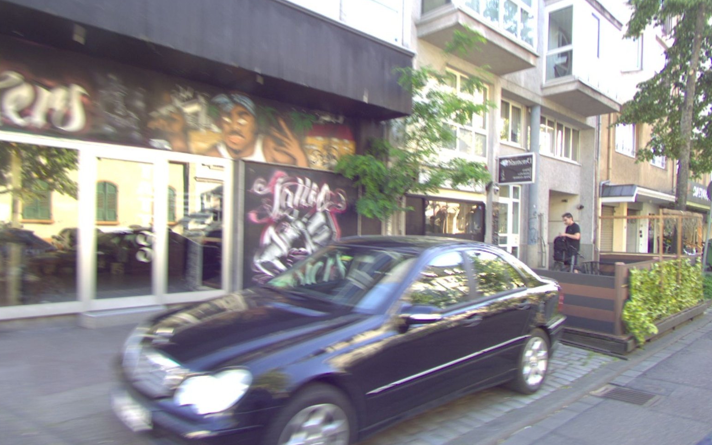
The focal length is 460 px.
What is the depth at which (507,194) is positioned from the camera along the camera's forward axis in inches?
624

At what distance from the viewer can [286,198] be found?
791cm

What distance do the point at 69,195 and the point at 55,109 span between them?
6182 millimetres

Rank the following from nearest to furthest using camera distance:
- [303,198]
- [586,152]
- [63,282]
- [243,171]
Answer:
[243,171]
[303,198]
[63,282]
[586,152]

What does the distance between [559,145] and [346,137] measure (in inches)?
457

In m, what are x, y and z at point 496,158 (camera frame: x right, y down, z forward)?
(3.92, -1.73, 13.14)

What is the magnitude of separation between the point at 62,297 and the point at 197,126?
338 cm

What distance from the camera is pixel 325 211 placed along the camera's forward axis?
338 inches

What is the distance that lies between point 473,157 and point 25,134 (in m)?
10.3

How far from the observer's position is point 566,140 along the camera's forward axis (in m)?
17.8

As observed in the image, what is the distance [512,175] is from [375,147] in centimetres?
526

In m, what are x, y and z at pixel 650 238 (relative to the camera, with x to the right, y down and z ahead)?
(14.31, 0.76, 23.26)

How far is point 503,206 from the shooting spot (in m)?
15.9

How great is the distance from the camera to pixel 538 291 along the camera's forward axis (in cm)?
449

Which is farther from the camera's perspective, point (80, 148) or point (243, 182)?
point (243, 182)

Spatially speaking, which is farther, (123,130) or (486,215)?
(486,215)

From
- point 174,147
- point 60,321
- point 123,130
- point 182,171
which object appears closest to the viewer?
point 60,321

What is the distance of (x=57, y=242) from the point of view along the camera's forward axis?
35.3 ft

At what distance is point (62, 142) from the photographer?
18.6 feet

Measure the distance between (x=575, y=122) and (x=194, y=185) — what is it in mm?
14124

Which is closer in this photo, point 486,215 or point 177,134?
point 177,134

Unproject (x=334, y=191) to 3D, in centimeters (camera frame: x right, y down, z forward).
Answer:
(-42, -57, 876)

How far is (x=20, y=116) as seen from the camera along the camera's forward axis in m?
5.38
